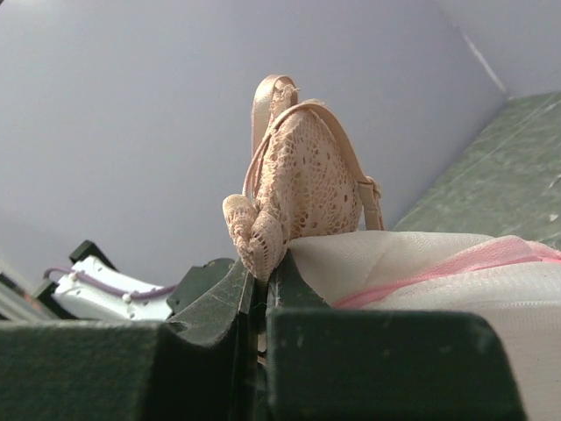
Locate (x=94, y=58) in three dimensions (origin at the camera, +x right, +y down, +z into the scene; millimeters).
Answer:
(-347, -283, 705)

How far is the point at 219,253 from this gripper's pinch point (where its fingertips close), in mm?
661

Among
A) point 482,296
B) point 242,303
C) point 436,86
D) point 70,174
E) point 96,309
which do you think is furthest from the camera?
point 436,86

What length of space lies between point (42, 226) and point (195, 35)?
47.4 cm

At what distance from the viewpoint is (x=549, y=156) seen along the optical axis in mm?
589

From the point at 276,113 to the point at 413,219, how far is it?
695 mm

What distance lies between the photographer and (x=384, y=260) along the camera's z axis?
14.6 cm

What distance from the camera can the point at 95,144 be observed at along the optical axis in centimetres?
72.9

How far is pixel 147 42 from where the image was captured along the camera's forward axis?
713 mm

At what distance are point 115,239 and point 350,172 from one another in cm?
70.4

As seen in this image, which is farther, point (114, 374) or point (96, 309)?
point (96, 309)

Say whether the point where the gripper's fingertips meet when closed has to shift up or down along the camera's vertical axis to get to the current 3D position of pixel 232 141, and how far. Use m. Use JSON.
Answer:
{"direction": "up", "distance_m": 0.155}

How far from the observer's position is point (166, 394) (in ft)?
0.12

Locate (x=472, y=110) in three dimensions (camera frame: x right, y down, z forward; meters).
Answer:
(0.424, -0.222, 0.830)

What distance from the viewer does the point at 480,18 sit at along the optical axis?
2.364 feet

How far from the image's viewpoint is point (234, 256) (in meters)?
0.80

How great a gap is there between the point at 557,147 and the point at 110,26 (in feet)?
2.62

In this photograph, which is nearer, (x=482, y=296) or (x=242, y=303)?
(x=242, y=303)

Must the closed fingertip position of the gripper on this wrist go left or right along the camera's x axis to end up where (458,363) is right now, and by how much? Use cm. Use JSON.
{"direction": "right", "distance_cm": 1.8}

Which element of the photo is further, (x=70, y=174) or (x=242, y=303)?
(x=70, y=174)

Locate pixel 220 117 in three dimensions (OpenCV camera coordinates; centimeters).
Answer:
(-11.8, -18.3, 75.1)

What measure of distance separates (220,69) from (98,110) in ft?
0.80

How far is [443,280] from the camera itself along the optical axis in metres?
0.15

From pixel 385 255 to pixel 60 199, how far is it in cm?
75.4

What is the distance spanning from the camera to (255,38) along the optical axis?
738mm

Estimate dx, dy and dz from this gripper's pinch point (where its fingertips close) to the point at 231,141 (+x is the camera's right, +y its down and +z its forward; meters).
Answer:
(-0.093, -0.155, 0.612)

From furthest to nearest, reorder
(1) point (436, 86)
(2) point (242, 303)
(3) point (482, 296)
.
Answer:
1. (1) point (436, 86)
2. (3) point (482, 296)
3. (2) point (242, 303)
